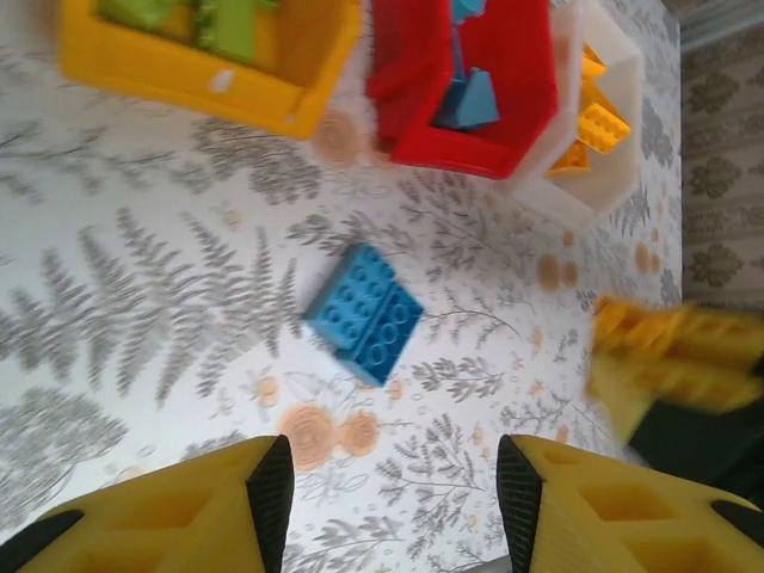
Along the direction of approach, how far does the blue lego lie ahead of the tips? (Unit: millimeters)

189

